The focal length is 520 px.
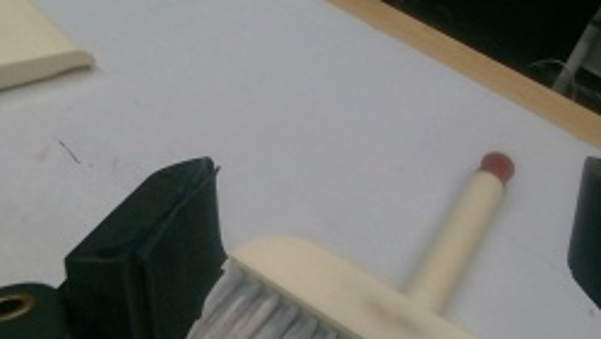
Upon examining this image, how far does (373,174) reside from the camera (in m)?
0.32

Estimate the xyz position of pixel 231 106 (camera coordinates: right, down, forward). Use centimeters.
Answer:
(-4.3, -4.1, 34.8)

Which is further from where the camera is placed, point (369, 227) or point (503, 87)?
point (503, 87)

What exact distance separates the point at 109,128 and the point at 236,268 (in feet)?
0.45

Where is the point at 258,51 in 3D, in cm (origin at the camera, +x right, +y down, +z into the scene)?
(-3.1, -9.0, 40.5)

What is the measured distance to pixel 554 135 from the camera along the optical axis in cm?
38.6

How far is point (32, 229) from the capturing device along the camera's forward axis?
0.25m

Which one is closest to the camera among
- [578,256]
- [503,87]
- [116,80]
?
[578,256]

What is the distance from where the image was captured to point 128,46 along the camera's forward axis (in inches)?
14.96

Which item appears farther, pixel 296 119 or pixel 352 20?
pixel 352 20

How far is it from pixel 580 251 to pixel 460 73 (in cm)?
36.6

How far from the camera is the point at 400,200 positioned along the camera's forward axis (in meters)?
0.31

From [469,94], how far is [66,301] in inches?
15.17

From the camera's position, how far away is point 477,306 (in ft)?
0.84

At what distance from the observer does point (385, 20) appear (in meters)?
0.53

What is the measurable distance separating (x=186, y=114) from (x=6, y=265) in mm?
136

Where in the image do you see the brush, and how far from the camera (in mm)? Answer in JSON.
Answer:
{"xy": [388, 325], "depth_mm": 209}

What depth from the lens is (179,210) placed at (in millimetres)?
81
